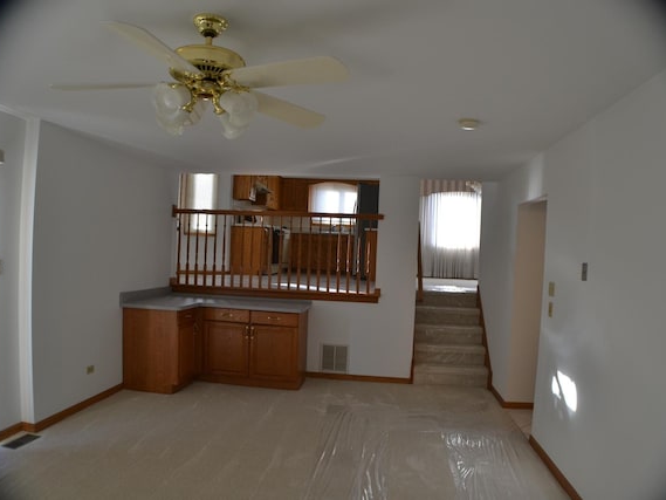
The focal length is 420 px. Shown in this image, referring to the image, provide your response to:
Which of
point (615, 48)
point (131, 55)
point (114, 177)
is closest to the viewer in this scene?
point (615, 48)

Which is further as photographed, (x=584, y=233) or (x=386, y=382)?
(x=386, y=382)

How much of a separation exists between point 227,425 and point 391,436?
4.48 ft

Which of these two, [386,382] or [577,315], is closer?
[577,315]

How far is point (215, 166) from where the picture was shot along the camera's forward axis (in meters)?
4.82

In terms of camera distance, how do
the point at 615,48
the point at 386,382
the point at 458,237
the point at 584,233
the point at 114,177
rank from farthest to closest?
the point at 458,237 > the point at 386,382 > the point at 114,177 > the point at 584,233 > the point at 615,48

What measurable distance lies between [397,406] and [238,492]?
1936 mm

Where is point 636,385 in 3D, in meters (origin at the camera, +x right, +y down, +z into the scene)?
(1.45, 0.65, 1.96)

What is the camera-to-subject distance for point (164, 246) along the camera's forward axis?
5.00m

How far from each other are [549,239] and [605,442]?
1.51 meters

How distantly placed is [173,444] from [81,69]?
8.41 ft

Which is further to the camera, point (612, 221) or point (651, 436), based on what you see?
point (612, 221)

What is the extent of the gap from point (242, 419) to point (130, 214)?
7.70ft

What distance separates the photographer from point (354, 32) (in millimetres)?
1668

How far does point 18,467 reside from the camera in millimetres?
2754

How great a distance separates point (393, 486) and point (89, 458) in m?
2.08

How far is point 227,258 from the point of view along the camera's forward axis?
6.66m

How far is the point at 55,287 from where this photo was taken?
3.41 m

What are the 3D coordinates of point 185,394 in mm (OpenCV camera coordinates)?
(-1467, 1436, 4185)

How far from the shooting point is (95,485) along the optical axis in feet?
8.50

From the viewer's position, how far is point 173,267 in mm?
5214

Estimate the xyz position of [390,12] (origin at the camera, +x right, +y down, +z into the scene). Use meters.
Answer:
(0.21, -0.87, 1.51)

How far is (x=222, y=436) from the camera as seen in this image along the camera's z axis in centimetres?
330
